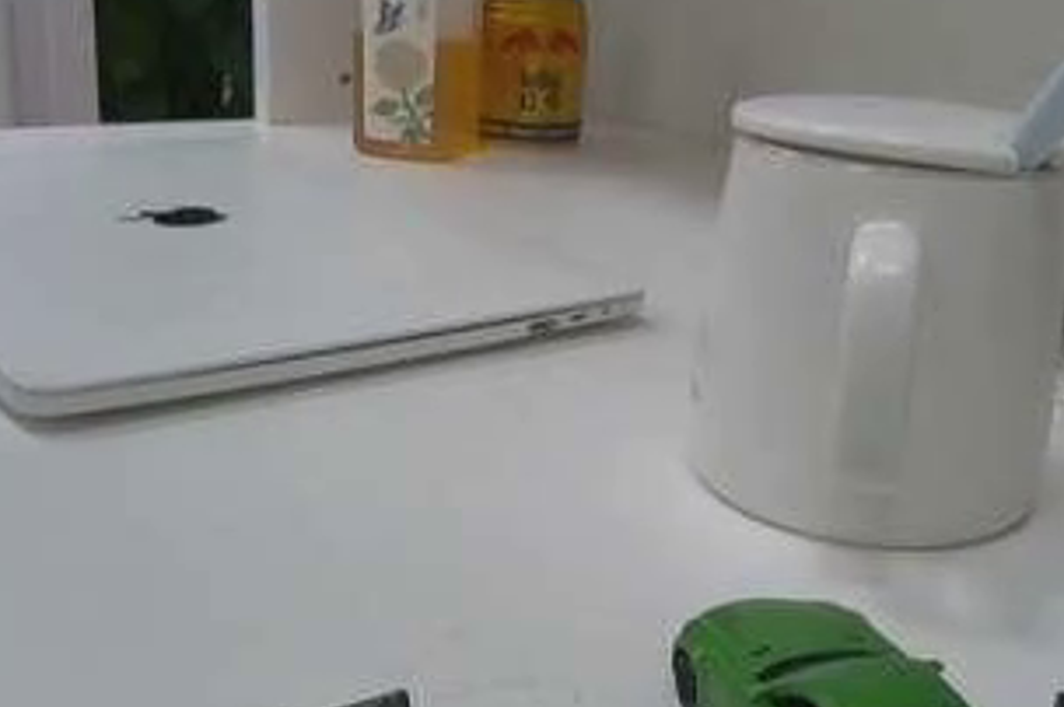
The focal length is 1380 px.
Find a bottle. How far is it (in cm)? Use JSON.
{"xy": [418, 54], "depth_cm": 70.8}
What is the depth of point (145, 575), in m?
0.28
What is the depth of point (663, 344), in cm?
46.4
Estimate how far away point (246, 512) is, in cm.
31.7
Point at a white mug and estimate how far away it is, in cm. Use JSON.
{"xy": [876, 362], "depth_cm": 28.3}
